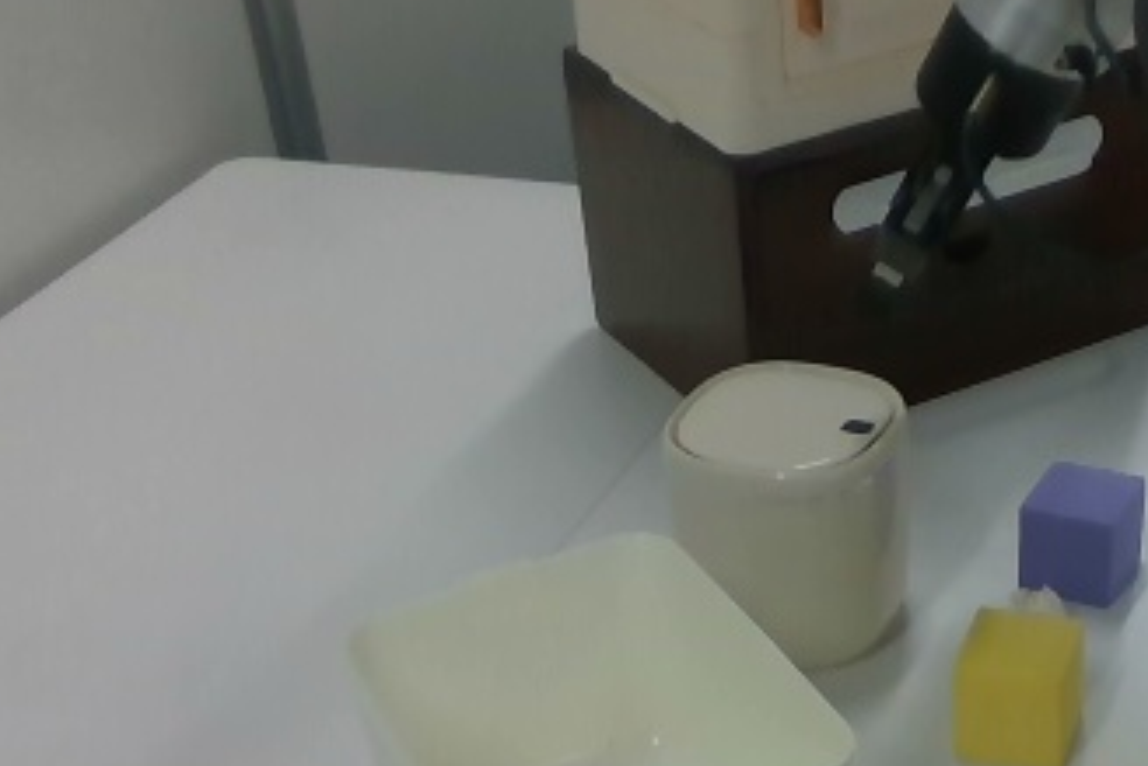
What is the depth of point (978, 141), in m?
1.048
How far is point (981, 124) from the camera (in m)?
1.041
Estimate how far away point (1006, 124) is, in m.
1.040
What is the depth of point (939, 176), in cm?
106.5
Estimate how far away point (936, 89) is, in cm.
104.7
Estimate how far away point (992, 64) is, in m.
1.023
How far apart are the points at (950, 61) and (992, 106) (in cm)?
3.1
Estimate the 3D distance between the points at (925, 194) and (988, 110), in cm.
5.3
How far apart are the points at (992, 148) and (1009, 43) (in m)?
0.060
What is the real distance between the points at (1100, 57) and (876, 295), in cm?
19.0
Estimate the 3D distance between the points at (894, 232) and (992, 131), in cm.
7.0
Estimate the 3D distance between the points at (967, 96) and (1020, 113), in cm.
2.7
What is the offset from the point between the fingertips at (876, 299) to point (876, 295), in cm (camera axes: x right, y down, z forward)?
-0.1, 0.1, -1.6
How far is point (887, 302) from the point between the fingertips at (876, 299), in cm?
1.9
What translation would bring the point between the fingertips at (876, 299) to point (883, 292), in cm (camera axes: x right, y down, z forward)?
0.3, 0.0, -2.1
